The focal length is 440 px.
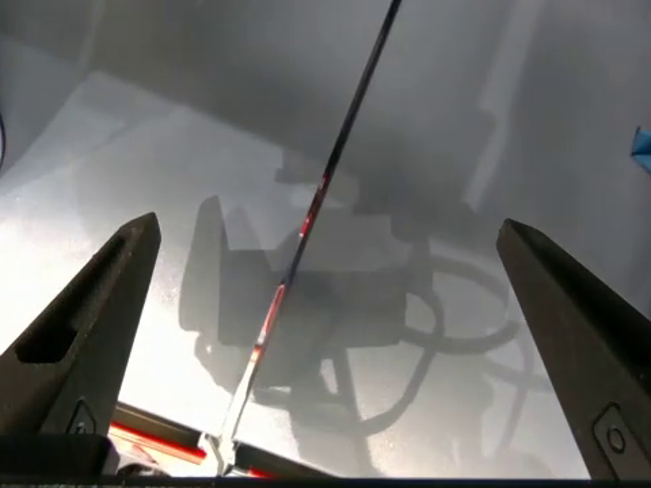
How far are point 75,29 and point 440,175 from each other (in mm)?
182

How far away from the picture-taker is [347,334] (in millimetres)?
198

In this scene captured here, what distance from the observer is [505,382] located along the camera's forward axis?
20.6cm

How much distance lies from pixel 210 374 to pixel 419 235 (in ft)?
0.37

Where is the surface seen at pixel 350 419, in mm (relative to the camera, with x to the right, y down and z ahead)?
(11, 77, 195)

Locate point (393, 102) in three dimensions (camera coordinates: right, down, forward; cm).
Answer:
(3.3, -6.9, 21.7)

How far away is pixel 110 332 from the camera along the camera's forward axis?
8.6cm

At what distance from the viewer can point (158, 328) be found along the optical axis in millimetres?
187

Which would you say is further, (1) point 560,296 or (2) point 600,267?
(2) point 600,267

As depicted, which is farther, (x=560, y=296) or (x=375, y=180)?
(x=375, y=180)

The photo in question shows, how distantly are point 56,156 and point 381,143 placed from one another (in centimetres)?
14.8

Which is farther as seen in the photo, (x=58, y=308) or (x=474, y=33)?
(x=474, y=33)

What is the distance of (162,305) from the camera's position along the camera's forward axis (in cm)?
18.8

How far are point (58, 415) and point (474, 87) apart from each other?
0.731ft

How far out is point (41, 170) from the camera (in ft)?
0.61

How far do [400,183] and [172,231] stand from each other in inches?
4.21

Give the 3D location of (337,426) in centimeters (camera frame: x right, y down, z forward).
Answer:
(0.5, 8.0, 19.4)

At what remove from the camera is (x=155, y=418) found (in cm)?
18.0

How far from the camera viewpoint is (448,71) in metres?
0.22

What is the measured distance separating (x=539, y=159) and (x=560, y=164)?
0.039ft

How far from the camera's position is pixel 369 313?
0.659ft
